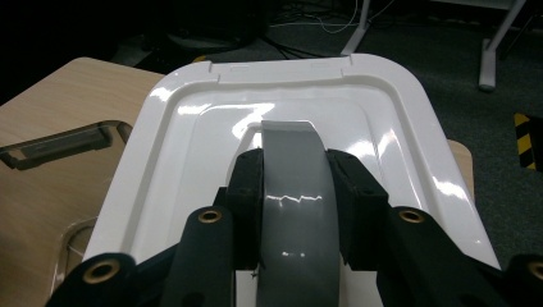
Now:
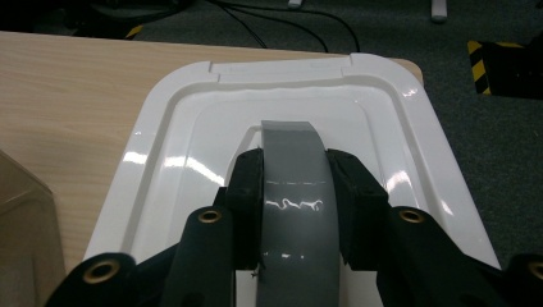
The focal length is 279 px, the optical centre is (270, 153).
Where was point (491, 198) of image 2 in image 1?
hidden
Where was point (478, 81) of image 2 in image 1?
[523, 154]
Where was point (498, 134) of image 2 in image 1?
[542, 213]
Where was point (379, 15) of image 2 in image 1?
[426, 77]
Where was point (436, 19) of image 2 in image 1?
[483, 88]
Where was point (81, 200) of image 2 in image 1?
hidden
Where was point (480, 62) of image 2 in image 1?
[527, 135]
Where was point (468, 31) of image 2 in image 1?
[515, 103]
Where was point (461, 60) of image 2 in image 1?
[506, 131]
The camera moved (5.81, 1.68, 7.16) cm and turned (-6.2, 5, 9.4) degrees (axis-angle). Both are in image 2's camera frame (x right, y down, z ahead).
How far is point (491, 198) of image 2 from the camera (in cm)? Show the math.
Same point in image 1: hidden, so can't triangulate
Estimated depth ≈ 91.6 cm
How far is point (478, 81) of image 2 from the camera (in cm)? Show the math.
Same point in image 1: (523, 154)
Lens distortion: small
Without the rotation = (523, 154) rotated by (6.2, -5, -9.4) degrees = (479, 88)
Parallax in y = 88 - 81 = 7 px, too small to triangulate
Estimated depth ≈ 117.5 cm
